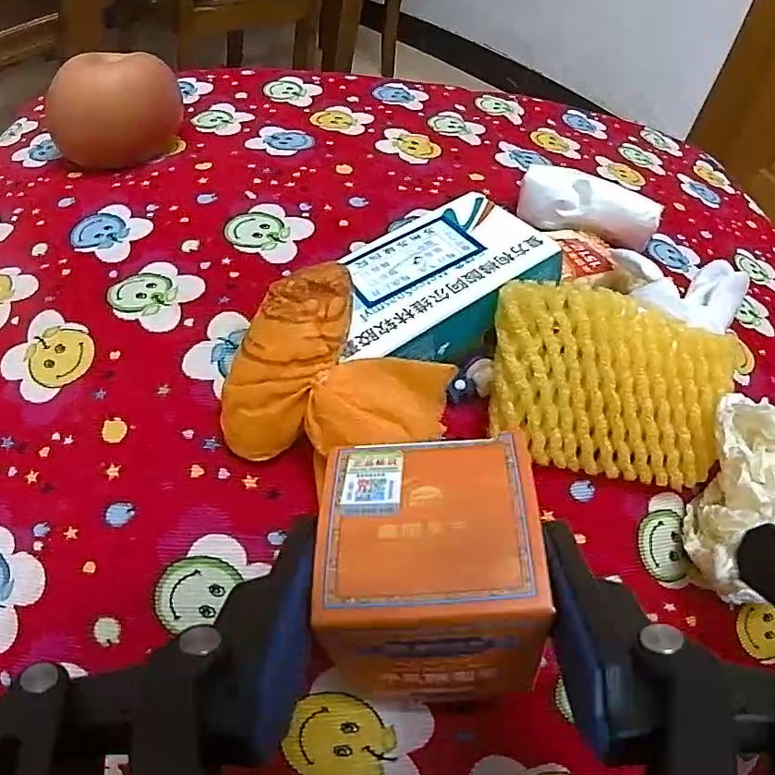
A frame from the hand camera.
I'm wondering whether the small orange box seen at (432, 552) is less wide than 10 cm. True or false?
True
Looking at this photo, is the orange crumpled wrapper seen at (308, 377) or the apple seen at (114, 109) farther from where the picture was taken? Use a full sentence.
Out of the orange crumpled wrapper seen at (308, 377) and the apple seen at (114, 109), the one further from the camera is the apple.
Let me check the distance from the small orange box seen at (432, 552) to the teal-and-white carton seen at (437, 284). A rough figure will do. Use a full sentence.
Taking depth into account, the small orange box seen at (432, 552) and the teal-and-white carton seen at (437, 284) are 10 cm apart.
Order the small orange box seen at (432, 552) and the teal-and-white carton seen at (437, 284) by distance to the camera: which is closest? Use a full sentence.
The nearer to the camera, of the small orange box seen at (432, 552) and the teal-and-white carton seen at (437, 284), is the small orange box.
